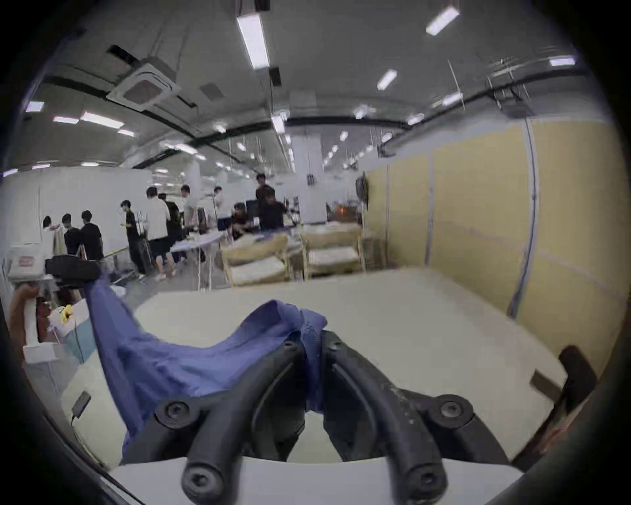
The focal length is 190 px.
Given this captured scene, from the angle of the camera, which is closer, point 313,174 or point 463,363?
point 463,363

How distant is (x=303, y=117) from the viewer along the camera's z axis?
514.7cm

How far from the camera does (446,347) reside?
48.5cm

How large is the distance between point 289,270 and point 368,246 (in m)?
1.018

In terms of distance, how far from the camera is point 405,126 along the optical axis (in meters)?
5.457

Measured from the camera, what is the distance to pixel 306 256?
5.425 feet

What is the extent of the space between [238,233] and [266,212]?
0.809 metres

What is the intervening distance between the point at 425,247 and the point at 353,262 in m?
0.742

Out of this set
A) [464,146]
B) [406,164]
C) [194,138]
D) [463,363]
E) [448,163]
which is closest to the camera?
[463,363]

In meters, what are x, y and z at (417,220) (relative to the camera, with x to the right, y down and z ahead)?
(1.036, -0.329, 1.708)

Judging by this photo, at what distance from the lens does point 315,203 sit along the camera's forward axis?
21.776 ft

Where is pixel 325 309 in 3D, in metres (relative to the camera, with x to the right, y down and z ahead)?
(0.045, 0.259, 0.828)

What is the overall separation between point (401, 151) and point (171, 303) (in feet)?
32.776

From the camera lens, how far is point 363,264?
64.46 inches

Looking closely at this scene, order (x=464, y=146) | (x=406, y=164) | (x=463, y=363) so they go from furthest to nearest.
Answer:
1. (x=406, y=164)
2. (x=464, y=146)
3. (x=463, y=363)

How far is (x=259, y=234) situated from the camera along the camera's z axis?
2.788 meters

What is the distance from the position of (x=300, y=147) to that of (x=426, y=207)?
589.0 cm

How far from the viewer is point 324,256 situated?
5.629ft

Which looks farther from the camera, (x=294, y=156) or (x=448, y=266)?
(x=294, y=156)

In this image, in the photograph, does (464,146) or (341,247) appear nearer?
(464,146)

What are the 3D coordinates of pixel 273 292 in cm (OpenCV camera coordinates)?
(-24.2, 22.7, 103.0)

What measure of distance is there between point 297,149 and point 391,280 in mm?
6502

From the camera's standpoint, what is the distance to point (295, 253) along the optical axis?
6.633 feet
